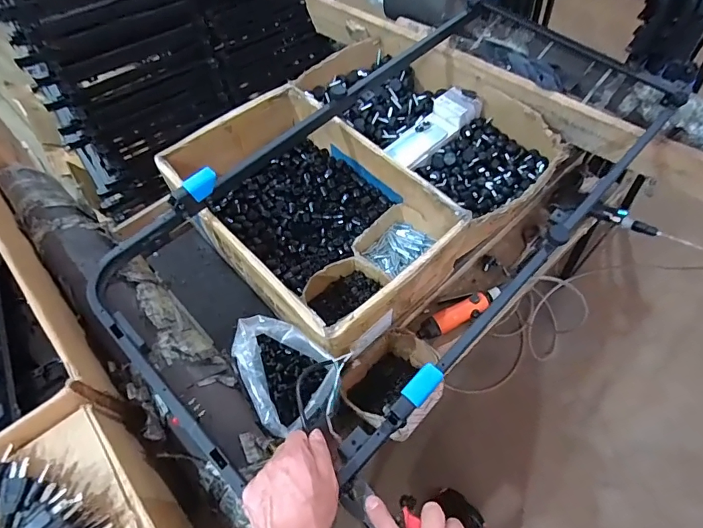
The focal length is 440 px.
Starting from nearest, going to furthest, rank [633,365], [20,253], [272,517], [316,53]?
[272,517] < [20,253] < [633,365] < [316,53]

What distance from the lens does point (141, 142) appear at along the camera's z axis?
1.842m

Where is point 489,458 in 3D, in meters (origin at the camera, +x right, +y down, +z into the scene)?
(0.452, 0.639, 1.444)

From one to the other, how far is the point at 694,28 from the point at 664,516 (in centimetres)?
141.8

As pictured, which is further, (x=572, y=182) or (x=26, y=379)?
(x=572, y=182)

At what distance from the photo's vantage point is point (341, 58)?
112.0 centimetres

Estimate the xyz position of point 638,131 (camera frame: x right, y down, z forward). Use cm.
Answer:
(57.9, -26.8, 88.7)

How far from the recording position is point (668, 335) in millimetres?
1704

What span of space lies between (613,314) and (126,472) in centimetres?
170.5

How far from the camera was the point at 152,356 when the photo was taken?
639mm

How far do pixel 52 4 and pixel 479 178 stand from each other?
4.170 ft

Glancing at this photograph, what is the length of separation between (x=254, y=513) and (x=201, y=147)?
704 mm

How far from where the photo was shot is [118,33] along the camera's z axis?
56.01 inches

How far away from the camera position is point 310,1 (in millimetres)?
1203

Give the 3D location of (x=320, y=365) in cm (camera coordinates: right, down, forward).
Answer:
(-4.7, 15.5, 67.5)

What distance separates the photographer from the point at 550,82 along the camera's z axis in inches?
38.20

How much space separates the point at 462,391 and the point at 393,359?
28.04 inches

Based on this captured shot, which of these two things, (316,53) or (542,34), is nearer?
(542,34)

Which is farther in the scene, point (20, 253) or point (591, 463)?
point (591, 463)

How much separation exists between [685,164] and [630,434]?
0.986 m

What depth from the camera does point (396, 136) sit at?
3.498 ft

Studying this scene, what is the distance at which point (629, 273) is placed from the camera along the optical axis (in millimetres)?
1721

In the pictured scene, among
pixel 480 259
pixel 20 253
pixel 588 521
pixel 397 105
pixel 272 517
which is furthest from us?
pixel 588 521
